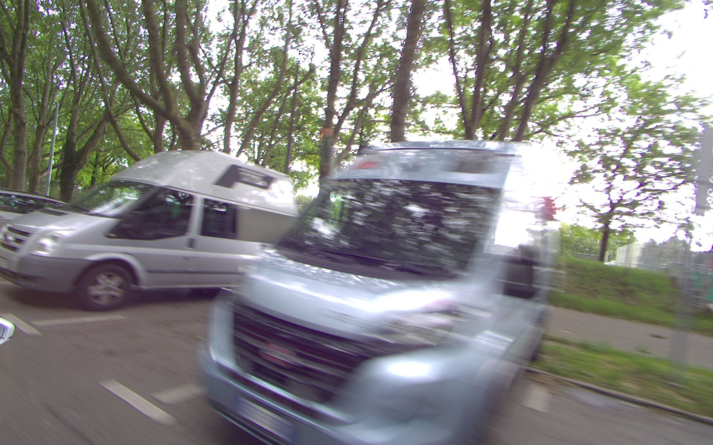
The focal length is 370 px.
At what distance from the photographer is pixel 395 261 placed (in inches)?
96.9

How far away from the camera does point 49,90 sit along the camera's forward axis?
1414 inches

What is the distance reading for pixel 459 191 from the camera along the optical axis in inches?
112

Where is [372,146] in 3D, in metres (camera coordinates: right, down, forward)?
(0.17, -0.96, 4.27)

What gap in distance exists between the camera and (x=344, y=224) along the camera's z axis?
410 centimetres

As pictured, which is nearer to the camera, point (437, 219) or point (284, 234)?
point (284, 234)

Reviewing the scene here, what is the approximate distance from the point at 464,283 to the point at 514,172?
1.26 m

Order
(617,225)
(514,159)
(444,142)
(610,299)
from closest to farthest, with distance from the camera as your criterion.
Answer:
1. (514,159)
2. (444,142)
3. (610,299)
4. (617,225)

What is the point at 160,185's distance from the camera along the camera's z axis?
5743 mm

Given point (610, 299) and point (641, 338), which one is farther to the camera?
point (610, 299)

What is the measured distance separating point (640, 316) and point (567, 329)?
3785 mm

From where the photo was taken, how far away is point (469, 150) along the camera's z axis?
3379mm

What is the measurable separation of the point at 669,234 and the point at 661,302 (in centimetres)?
568

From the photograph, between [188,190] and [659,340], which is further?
[659,340]

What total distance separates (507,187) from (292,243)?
1.75 metres

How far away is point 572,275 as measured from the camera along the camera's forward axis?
15165 millimetres

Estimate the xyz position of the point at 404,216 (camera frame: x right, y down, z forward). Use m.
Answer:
(0.53, -0.18, 4.14)

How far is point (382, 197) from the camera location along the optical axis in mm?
4740

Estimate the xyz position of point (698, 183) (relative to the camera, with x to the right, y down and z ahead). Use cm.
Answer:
(478, -66, 515)

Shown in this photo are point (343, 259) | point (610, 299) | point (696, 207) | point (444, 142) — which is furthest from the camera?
point (610, 299)

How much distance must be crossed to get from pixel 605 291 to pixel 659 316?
3.04 meters

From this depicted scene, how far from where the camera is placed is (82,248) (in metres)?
4.86

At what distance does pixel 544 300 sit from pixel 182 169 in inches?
225
